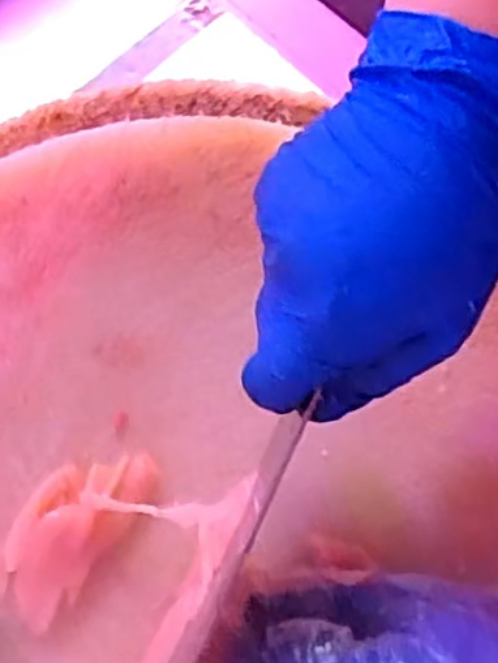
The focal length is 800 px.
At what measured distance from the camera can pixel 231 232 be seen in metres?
0.377

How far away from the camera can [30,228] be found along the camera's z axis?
1.182 feet

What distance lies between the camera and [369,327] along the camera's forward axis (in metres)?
0.261

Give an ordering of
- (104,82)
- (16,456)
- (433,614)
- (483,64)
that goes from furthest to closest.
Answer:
1. (104,82)
2. (16,456)
3. (433,614)
4. (483,64)

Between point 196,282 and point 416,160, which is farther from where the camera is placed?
point 196,282

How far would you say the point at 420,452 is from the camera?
0.377 m

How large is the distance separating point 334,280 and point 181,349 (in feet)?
0.419

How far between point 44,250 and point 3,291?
0.087 ft

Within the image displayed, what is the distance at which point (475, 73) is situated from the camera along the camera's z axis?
9.11 inches

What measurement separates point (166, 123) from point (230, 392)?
130 millimetres

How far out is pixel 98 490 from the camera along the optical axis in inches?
13.11

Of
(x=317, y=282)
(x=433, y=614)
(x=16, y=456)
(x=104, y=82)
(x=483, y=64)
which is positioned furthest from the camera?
(x=104, y=82)

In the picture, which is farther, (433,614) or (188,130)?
(188,130)

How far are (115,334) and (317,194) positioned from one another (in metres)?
0.140

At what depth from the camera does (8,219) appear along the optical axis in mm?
357

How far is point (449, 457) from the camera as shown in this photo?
0.379 m

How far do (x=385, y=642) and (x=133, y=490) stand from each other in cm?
11.5

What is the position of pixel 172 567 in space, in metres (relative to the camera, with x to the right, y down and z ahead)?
(-0.033, 0.096, 0.343)

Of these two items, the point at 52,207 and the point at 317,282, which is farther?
the point at 52,207

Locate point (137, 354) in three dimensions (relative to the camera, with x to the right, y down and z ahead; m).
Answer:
(-0.051, 0.010, 0.363)

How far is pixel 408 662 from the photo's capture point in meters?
0.276

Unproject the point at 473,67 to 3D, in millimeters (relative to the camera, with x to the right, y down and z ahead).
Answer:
(63, -75, 231)

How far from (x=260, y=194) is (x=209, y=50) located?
0.239 m
